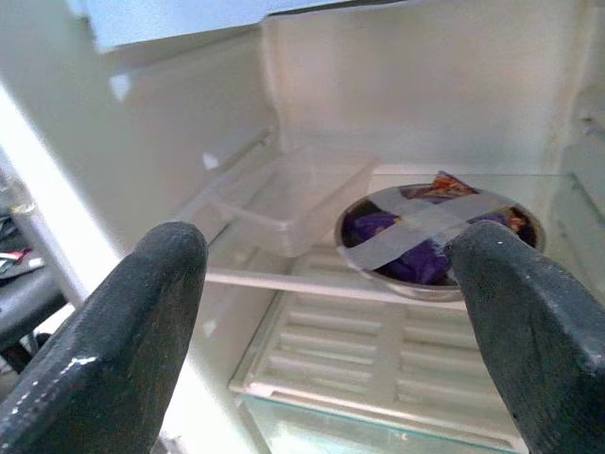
For pixel <528, 383> versus pixel <221, 140>, the deeper object is pixel <221, 140>.
The depth of pixel <188, 50> is 33.3 cm.
Pixel <21, 174> lies at a distance from pixel <48, 242> of about 4.6 cm.
Along the camera's viewing axis, pixel <596, 305> is 6.4 cm out.
In camera coordinates, pixel <64, 140> has a depth of 23.5 cm.
